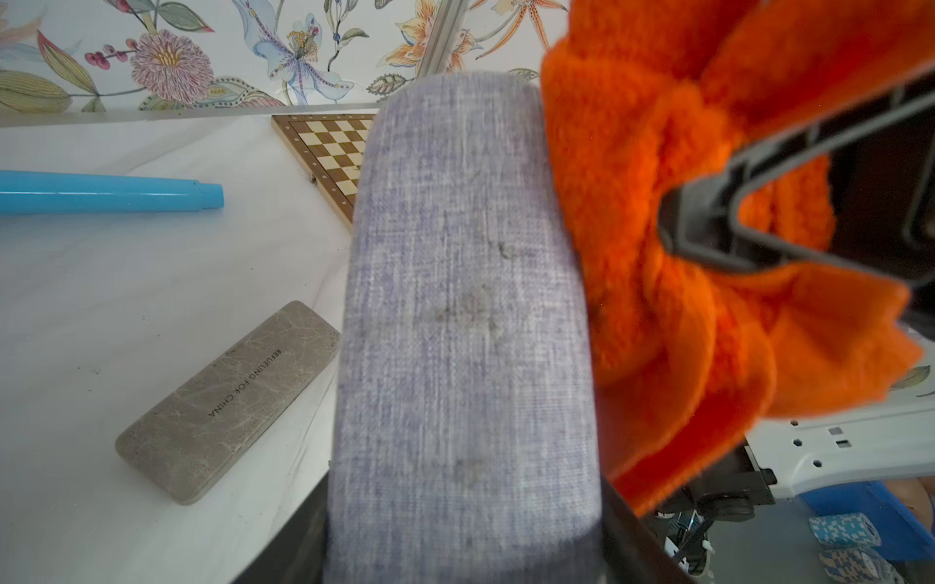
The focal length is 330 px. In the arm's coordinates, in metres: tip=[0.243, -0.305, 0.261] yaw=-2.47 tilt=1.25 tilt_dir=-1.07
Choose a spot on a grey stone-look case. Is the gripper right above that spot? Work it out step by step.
Grey stone-look case: pixel (227, 404)
Going straight down, the gripper lands at: (463, 470)
Offset right in the image ~ -0.104 m
Offset up in the image ~ 0.083 m
Image right, in the arm's axes = (cos(yaw), sin(yaw)) = (cos(-2.47), sin(-2.47)) = (-0.783, -0.622)
Image up, in the arm's axes = (-sin(yaw), cos(yaw)) = (0.622, -0.783)
Move = offset right * image right + offset up * image up = -0.104 * (-0.783, -0.622) + 0.083 * (0.622, -0.783) = (0.133, 0.000) m
Target = tip + move = (0.243, -0.305) + (0.133, 0.000) = (0.376, -0.305) m
Distance to move = sqrt(0.133**2 + 0.000**2) = 0.133 m
Lined up (within 0.02 m)? 0.133 >= 0.02, so no
